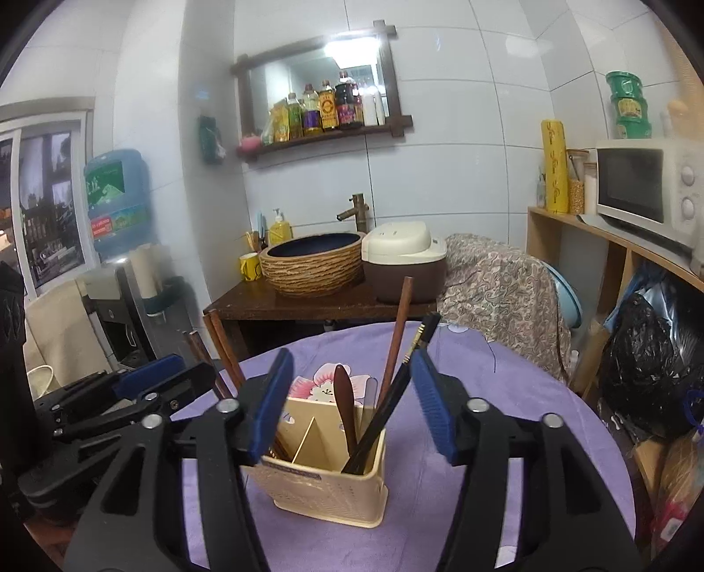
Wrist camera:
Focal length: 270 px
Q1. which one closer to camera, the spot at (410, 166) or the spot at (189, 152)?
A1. the spot at (189, 152)

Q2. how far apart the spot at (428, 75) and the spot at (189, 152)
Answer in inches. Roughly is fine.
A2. roughly 39 in

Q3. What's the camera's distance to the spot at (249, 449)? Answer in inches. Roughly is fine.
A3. roughly 3 in

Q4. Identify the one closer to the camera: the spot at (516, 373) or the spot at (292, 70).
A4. the spot at (516, 373)

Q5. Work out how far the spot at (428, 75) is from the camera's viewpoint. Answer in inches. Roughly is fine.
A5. roughly 33 in

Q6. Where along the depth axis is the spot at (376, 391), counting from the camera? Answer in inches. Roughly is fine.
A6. roughly 17 in

